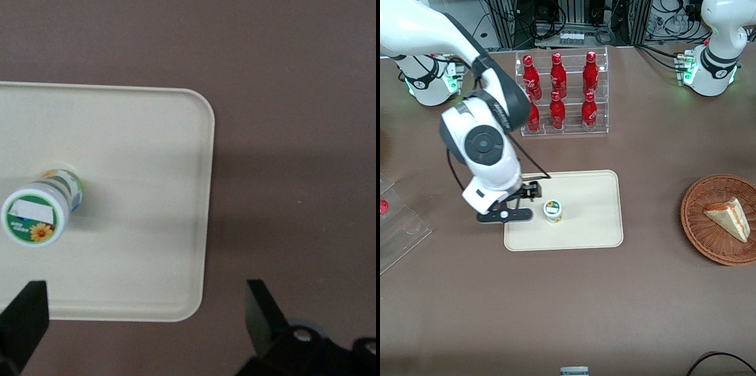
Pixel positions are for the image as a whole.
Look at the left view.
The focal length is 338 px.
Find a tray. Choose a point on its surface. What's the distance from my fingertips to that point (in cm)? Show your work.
Where the fingertips would meet: pixel (148, 282), depth ≈ 15.5 cm
Tray: pixel (130, 149), depth ≈ 36.0 cm
Forward = object depth - fingertip depth = 36.0 - 15.5 = 20.5 cm
Right of the fingertips ≈ -3.1 cm
Down from the fingertips ≈ -7.2 cm
Total distance = sqrt(forward^2 + right^2 + down^2) = sqrt(20.5^2 + (-3.1)^2 + (-7.2)^2) = 21.9 cm
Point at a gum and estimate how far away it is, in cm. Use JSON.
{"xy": [35, 214], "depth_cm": 28.2}
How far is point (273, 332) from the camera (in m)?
0.103
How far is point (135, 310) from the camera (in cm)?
40.0
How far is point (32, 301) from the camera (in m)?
0.123
